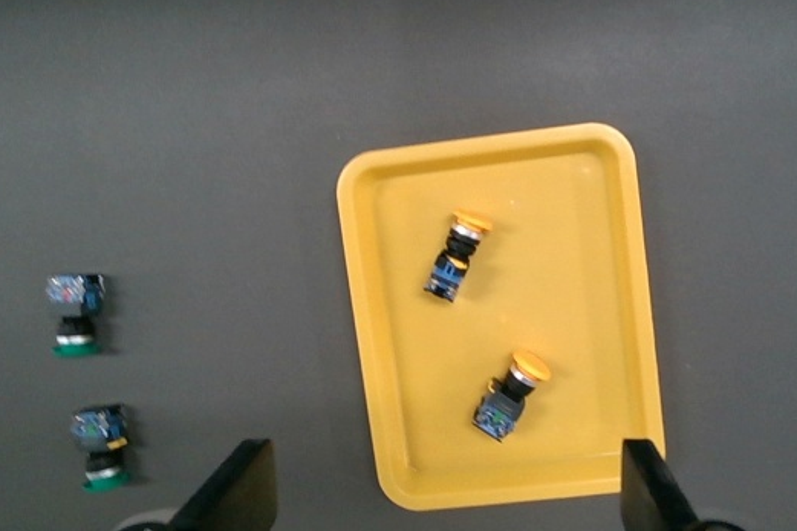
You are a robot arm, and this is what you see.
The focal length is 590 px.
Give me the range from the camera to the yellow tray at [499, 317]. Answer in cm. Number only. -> 55.8
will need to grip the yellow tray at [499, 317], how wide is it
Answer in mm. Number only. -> 268
